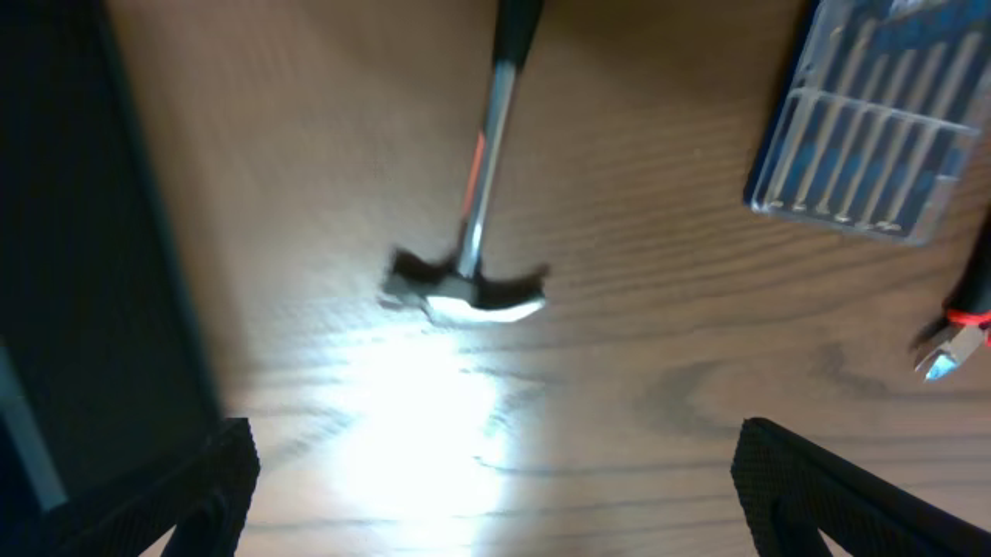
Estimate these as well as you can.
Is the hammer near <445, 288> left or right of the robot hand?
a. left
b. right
a
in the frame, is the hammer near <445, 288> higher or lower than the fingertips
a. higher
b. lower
a
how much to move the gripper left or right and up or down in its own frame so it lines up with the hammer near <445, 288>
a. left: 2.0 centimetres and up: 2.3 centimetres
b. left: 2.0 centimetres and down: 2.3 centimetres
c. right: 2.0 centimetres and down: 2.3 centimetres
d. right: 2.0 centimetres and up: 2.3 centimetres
b
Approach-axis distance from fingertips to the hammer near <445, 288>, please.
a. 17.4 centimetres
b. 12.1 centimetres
b
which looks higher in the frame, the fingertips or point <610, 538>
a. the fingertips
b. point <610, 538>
a
